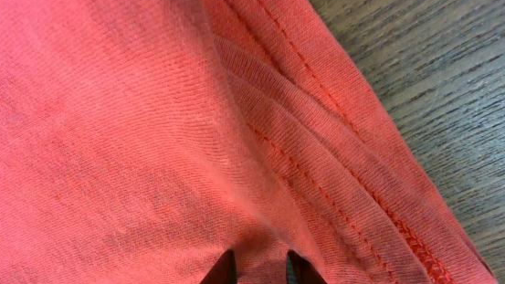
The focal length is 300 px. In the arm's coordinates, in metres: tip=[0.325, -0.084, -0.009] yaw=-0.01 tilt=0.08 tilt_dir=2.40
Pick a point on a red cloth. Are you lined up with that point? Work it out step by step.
Red cloth: pixel (191, 138)
Spot straight below the gripper: (267, 265)
Offset right in the picture: about -0.020 m
Offset up in the picture: about 0.042 m
Picture right, in the arm's axes = (cos(yaw), sin(yaw)) = (cos(-0.01), sin(-0.01)) = (1.000, -0.010)
Picture up, in the arm's axes = (-sin(yaw), cos(yaw)) = (0.010, 1.000)
Move = offset right * picture right + offset up * picture up = -0.020 * (1.000, -0.010) + 0.042 * (0.010, 1.000) = (-0.020, 0.042) m
Target = tip + move = (0.325, -0.084) + (-0.020, 0.042) = (0.305, -0.042) m
Distance to move = sqrt((-0.020)^2 + 0.042^2) = 0.047 m
Lined up (within 0.02 m)? 0.047 >= 0.02, so no
